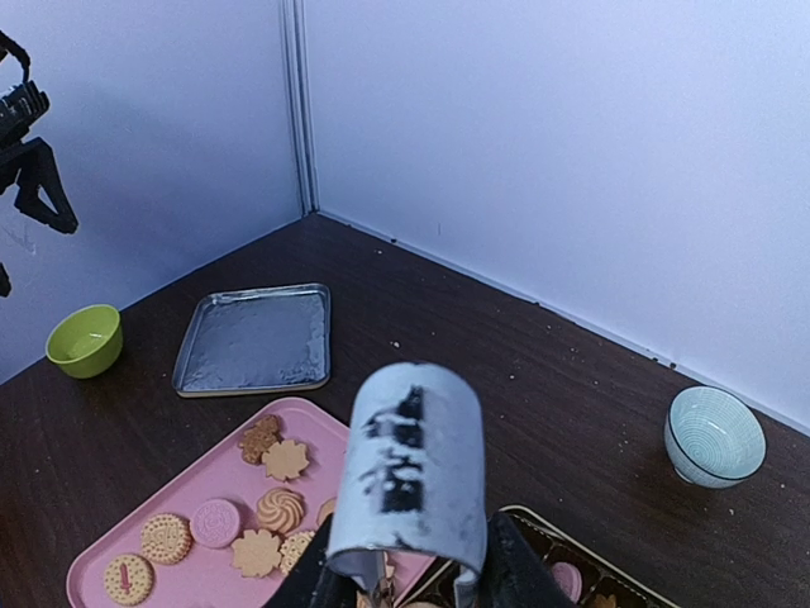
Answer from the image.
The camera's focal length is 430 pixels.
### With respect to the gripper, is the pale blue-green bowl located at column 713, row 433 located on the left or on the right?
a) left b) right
b) right

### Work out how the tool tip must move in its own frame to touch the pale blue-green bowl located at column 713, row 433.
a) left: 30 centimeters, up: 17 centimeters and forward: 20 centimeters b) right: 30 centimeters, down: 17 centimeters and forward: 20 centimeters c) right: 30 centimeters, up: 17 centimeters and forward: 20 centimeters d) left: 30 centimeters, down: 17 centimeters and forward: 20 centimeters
b) right: 30 centimeters, down: 17 centimeters and forward: 20 centimeters

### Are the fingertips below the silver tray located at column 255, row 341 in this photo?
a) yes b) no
a) yes

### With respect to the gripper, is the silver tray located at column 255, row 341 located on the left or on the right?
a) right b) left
b) left

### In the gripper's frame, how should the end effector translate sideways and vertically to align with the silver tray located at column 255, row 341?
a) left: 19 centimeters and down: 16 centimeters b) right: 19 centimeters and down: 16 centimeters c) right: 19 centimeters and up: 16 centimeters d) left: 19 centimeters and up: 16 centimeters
a) left: 19 centimeters and down: 16 centimeters

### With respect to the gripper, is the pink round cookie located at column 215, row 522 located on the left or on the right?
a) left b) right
a) left

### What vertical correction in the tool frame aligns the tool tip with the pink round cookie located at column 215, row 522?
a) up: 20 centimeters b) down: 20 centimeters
b) down: 20 centimeters

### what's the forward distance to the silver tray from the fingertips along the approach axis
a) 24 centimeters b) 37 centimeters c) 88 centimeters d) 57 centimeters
b) 37 centimeters

